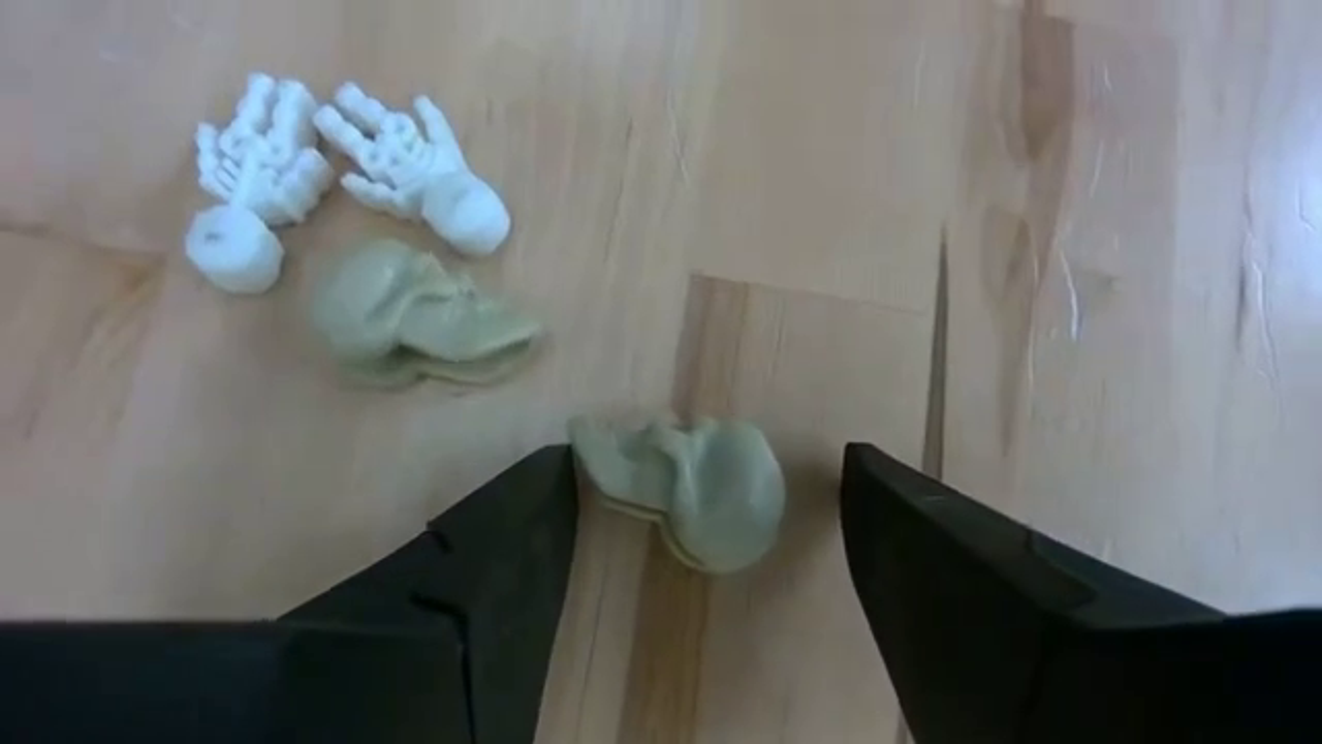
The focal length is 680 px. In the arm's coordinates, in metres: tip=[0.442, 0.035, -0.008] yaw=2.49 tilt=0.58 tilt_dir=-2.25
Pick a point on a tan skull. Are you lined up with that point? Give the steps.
Tan skull: at (686, 486)
Where the gripper would land: (720, 481)
Gap right in the image: about -0.005 m
Gap up in the image: about -0.001 m
Image right, in the arm's axes = (cos(yaw), sin(yaw)) = (cos(2.49), sin(2.49)) = (-0.795, 0.606)
Image up, in the arm's axes = (-sin(yaw), cos(yaw)) = (-0.606, -0.795)
Move = gap right * image right + gap up * image up = -0.005 * (-0.795, 0.606) + (-0.001) * (-0.606, -0.795) = (0.005, -0.002) m
New position = tip + move = (0.442, 0.035) + (0.005, -0.002) = (0.447, 0.033) m
Distance to move = sqrt(0.005^2 + (-0.002)^2) = 0.005 m
Lined up (within 0.02 m)? 0.005 < 0.02, so yes
